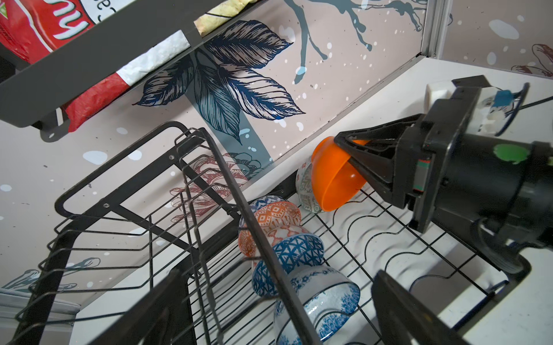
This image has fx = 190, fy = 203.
The 3D distance between the point at [350, 269] and the point at [140, 308] comes to 30 centimetres.
The Euclidean distance from the point at [384, 90] to the point at [424, 216] measures 48 centimetres.
The z-distance from the camera to the point at [140, 308] is 7 centimetres.
Taking depth into account, the point at [210, 27] and the point at [121, 252] are 54 centimetres apart.
Between the point at [210, 27] and the point at [384, 90], the one more in the foreground is the point at [210, 27].
